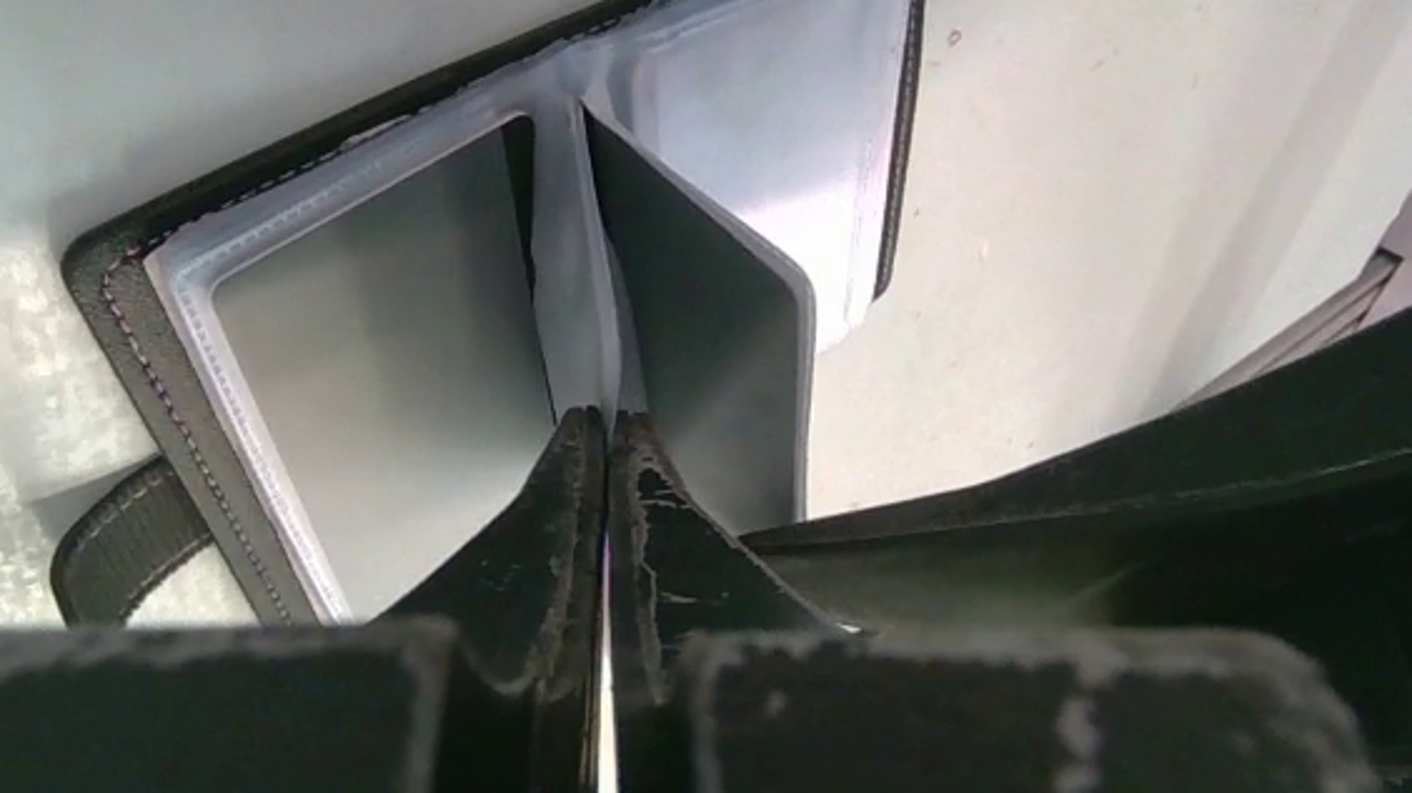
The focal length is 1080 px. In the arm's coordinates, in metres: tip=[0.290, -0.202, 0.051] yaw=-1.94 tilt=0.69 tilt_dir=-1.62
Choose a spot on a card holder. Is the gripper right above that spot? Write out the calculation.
Card holder: pixel (579, 228)
Where the gripper would land: (457, 293)
Offset right in the image ≈ 0.016 m
Offset up in the image ≈ 0.012 m
Image right, in the arm's axes = (cos(yaw), sin(yaw)) = (cos(-1.94), sin(-1.94)) = (-0.361, -0.933)
Image up, in the arm's axes = (-sin(yaw), cos(yaw)) = (0.933, -0.361)
Move = offset right * image right + offset up * image up = 0.016 * (-0.361, -0.933) + 0.012 * (0.933, -0.361) = (0.005, -0.019) m
Target = tip + move = (0.290, -0.202) + (0.005, -0.019) = (0.295, -0.221) m
Length of the move = sqrt(0.005^2 + (-0.019)^2) = 0.01965 m
Lined up (within 0.02 m)? 0.01965 < 0.02, so yes
